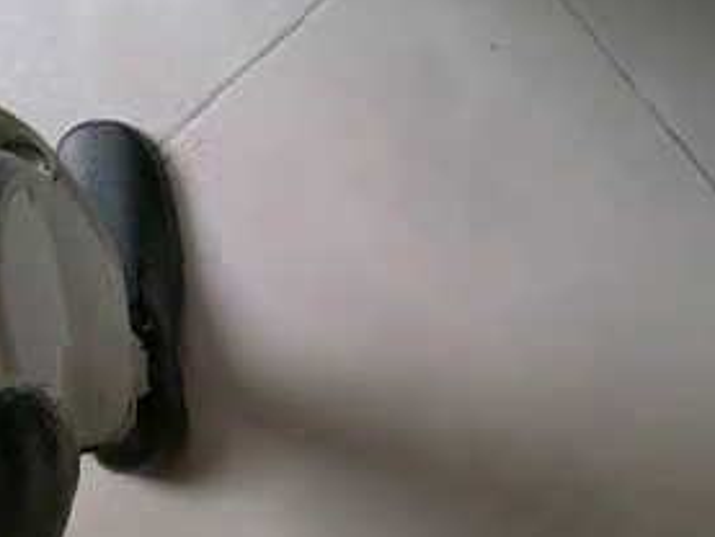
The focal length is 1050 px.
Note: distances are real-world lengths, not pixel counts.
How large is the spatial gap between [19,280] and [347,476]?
0.355 m

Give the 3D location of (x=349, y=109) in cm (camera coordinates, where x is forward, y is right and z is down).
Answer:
(58.6, -0.5, -8.6)

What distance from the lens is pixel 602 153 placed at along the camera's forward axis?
59.5 centimetres

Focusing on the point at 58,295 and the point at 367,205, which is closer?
the point at 58,295

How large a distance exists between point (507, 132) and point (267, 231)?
0.470 feet

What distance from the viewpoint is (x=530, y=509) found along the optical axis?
585 millimetres

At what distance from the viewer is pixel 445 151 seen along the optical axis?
58.9cm

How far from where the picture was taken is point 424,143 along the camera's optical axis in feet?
1.930

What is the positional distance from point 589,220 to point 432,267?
0.092 metres

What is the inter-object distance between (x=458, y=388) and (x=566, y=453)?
72mm

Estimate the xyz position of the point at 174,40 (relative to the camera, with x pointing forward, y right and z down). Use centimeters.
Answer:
(58.0, -10.1, -12.4)

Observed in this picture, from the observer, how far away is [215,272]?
58.0 cm

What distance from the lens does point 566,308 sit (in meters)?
0.590

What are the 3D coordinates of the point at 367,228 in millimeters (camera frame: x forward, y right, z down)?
(585, 5, -21)

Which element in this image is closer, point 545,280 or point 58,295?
point 58,295

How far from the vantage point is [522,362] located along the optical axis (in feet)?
1.928

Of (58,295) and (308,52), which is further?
(308,52)

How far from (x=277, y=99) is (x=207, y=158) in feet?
0.165

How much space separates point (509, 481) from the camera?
0.584 meters

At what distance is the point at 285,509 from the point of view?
1.895 ft

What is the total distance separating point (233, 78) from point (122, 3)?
0.237 ft
